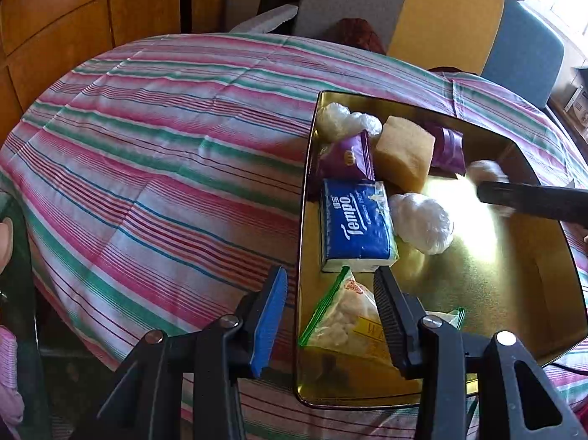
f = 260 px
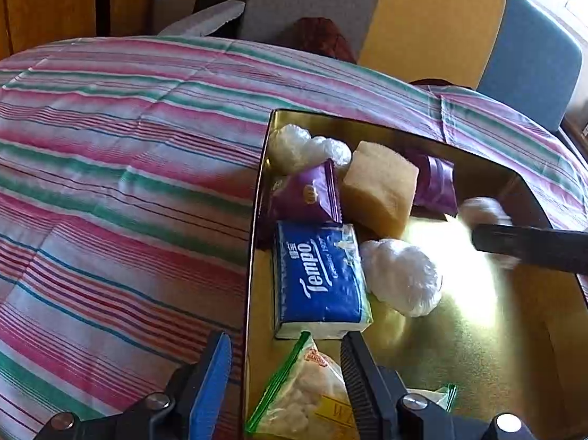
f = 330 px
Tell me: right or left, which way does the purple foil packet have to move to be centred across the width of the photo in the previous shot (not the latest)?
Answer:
Left
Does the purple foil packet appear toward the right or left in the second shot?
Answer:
Right
